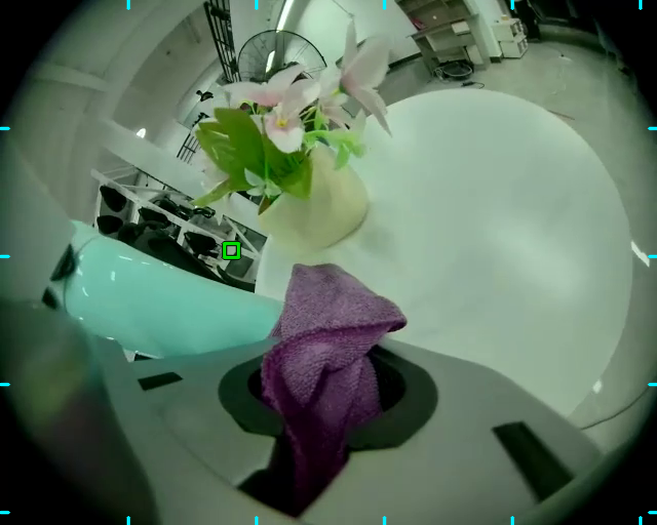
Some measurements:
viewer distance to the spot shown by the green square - 123.2 centimeters
